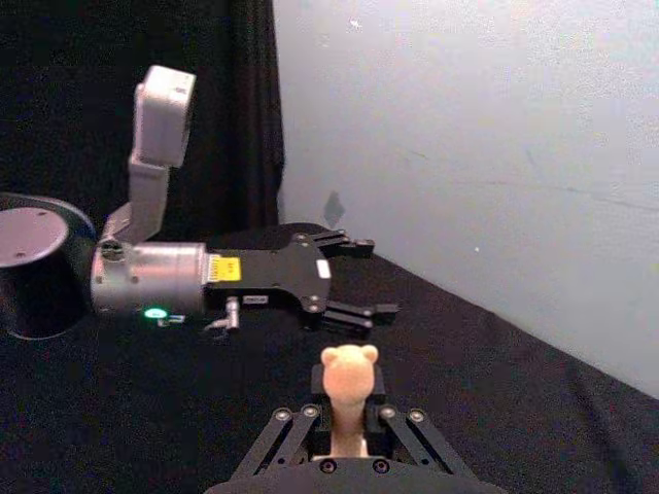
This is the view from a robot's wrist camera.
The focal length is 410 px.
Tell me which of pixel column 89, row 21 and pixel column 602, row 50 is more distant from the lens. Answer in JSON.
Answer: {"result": "pixel column 89, row 21"}
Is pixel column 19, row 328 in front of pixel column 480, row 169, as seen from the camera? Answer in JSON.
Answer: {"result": true}
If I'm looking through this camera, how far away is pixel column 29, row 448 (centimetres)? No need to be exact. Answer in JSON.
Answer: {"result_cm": 31}
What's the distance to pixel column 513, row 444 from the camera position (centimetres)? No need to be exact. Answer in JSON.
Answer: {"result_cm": 33}
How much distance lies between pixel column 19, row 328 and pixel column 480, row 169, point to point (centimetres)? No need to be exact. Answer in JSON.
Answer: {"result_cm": 50}
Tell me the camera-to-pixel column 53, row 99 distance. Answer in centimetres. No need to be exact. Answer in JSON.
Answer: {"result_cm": 74}
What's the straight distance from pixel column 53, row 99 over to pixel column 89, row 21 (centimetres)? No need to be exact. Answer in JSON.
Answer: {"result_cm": 16}
